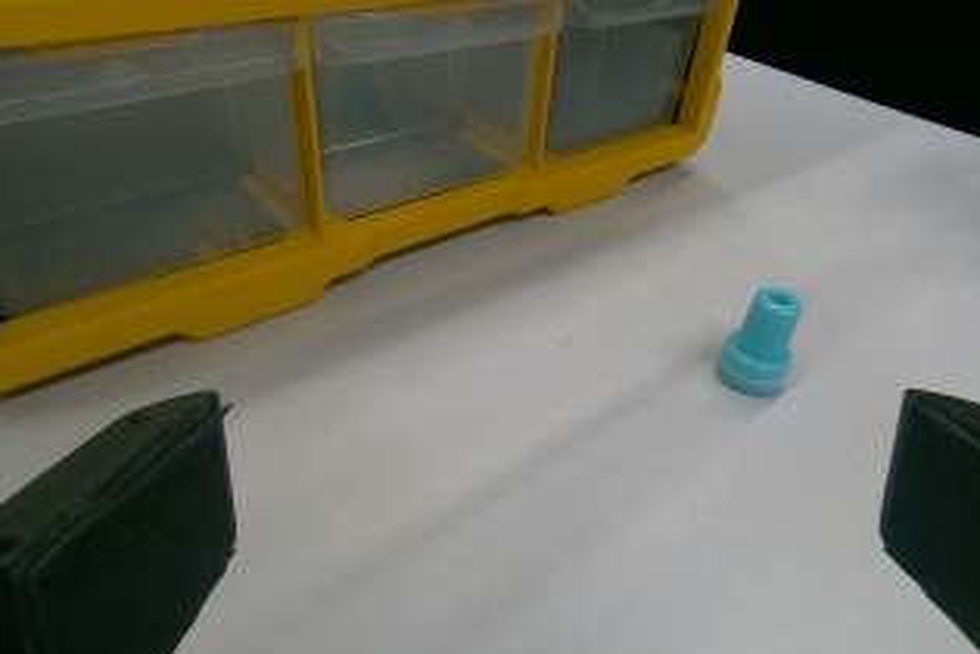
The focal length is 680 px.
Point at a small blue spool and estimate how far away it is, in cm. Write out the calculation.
Pixel: (754, 369)
Edge pixels: (742, 394), (784, 290)
Size in pixels = √((784 − 742)² + (394 − 290)²) = 112 px
Real size ≈ 4.2 cm
Depth = focal length × real size / size in pixels = 680 × 4.2 / 112 = 25.5 cm
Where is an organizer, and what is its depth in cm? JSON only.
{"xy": [126, 166], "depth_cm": 21.9}
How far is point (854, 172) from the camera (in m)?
0.43
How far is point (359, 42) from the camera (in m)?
0.23
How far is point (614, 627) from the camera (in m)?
0.18
